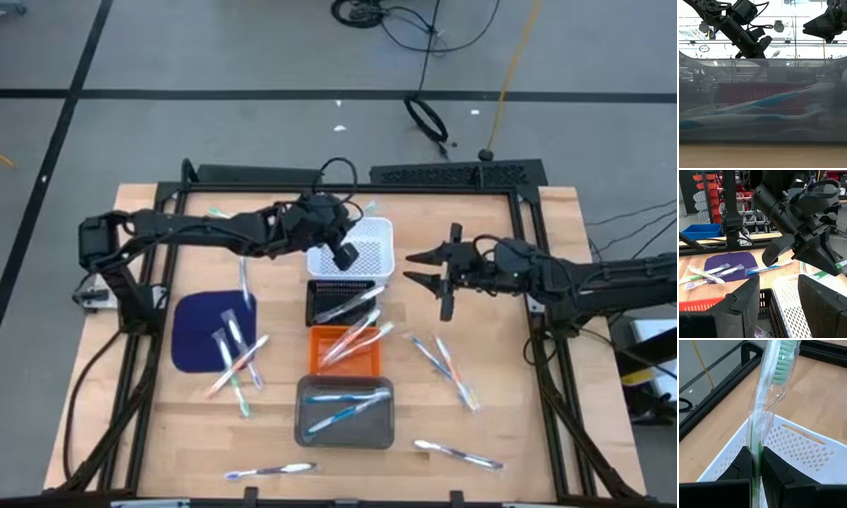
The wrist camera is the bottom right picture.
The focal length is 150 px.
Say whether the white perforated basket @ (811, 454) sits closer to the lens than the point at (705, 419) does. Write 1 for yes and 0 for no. 1
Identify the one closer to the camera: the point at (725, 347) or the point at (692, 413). The point at (692, 413).
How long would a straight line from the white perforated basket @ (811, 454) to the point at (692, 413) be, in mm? 238mm.
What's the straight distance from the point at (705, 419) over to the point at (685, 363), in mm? 2005mm.
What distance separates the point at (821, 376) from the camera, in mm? 413mm.
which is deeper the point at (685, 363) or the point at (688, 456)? The point at (685, 363).
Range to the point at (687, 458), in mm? 259mm.
